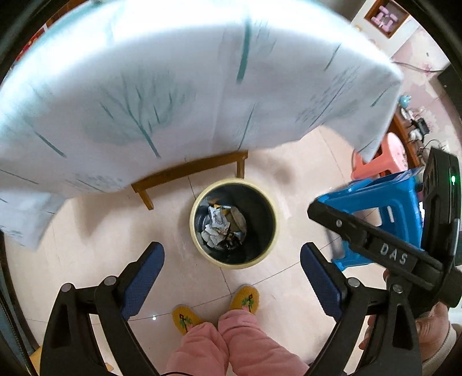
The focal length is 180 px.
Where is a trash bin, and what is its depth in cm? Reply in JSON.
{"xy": [236, 192], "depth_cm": 56.2}
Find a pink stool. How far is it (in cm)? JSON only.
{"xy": [379, 163], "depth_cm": 68.1}
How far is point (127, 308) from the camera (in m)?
0.060
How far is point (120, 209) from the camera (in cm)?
64.1
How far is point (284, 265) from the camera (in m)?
0.698
